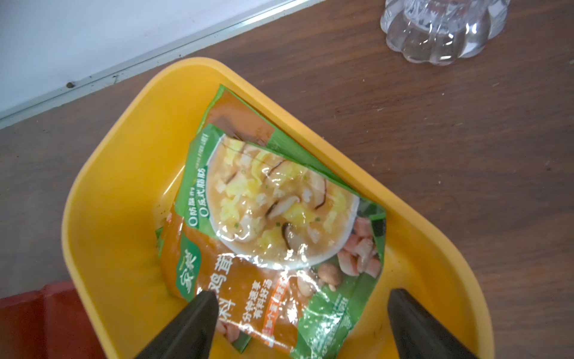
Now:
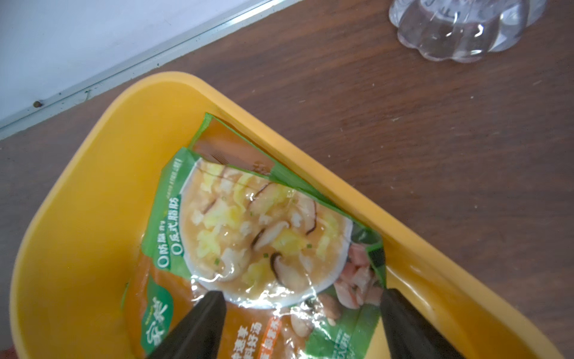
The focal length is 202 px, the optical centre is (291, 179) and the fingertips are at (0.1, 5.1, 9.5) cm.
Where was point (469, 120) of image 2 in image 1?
[439, 112]
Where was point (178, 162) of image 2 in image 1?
[205, 137]
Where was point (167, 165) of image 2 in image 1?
[195, 139]
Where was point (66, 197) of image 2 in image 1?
[101, 164]
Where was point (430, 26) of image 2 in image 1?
[412, 34]
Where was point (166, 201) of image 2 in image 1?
[195, 170]
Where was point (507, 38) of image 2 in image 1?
[474, 47]
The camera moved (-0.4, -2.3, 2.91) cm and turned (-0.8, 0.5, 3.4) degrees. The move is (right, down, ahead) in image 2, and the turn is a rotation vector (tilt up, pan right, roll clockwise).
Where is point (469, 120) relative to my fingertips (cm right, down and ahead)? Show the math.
In image 1: (439, 112)
Lens distortion: small
With the camera's turn undone = (439, 112) rotated by (0.8, -0.5, -3.4) degrees = (433, 101)
Shift in x = 433 - 469 = -36 px
Pixels from centre = 433 - 291 = 142 px
Depth = (focal length * move right - pixels from centre * move ahead) / shift = (202 * (-0.4) - 142 * 2.91) / (-36) = (-80.8 - 413.22) / (-36) = -494.02 / (-36) = 13.7 cm
Right of the camera: about 12.2 cm
Down from the camera: about -3.8 cm
Offset = (right, down, depth) - fingertips = (12.2, -3.8, 13.7) - (0.1, 5.1, 9.5) = (12.1, -8.9, 4.2) cm
Between the fingers? no
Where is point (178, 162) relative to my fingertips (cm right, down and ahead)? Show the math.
In image 1: (205, 137)
Lens distortion: small, but non-square pixels can throw off triangulation
Depth by eye: about 11.4 cm
Right of the camera = (x - centre x) * depth / focal length = (178 - 291) * 11.4 / 202 = -6.4 cm
Down from the camera = (y - centre y) * depth / focal length = (162 - 179) * 11.4 / 202 = -1.0 cm
Offset = (right, down, depth) - fingertips = (-6.4, -1.0, 11.4) - (0.1, 5.1, 9.5) = (-6.5, -6.1, 1.9) cm
Between the fingers? no
